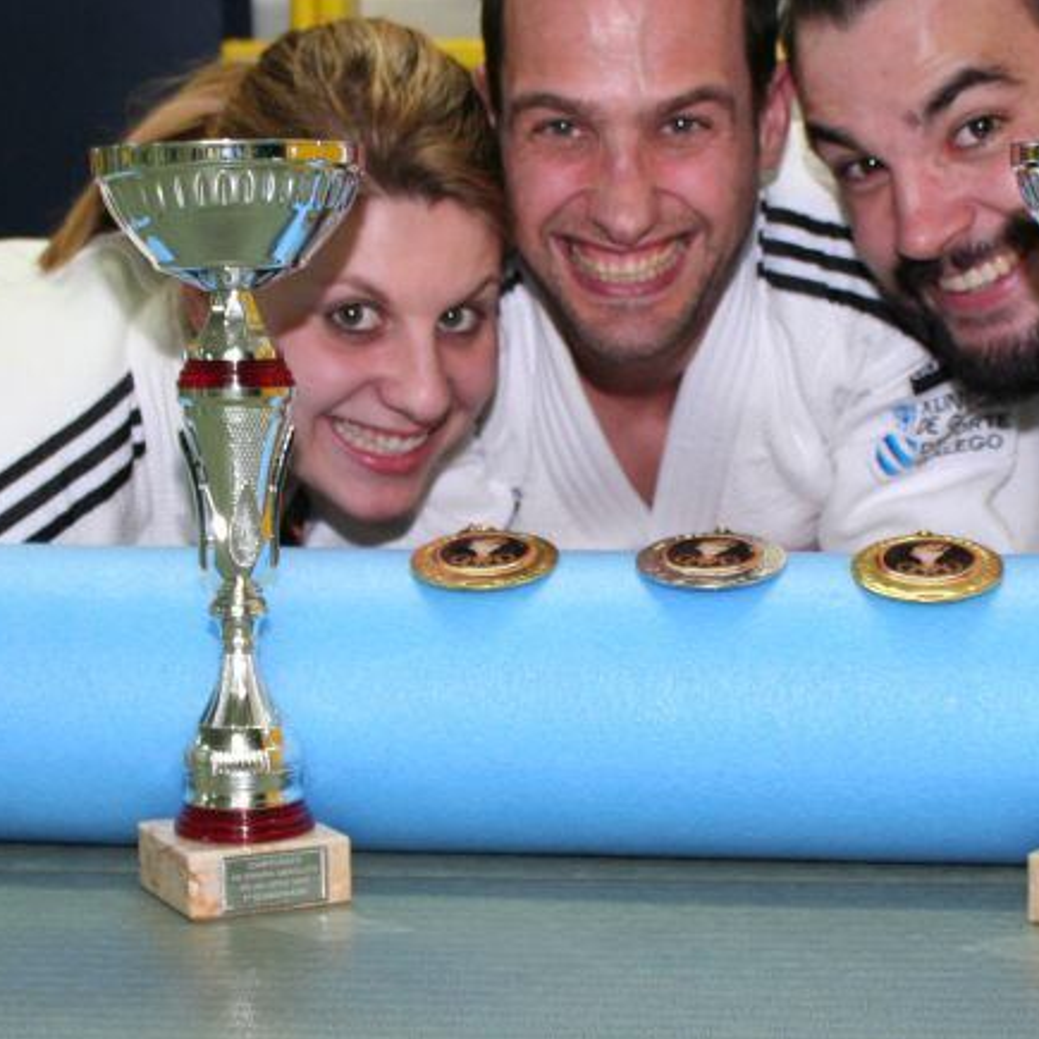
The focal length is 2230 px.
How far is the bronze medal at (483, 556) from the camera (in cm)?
144.6
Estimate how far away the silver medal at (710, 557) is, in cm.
143.2
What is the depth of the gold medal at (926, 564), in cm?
141.7
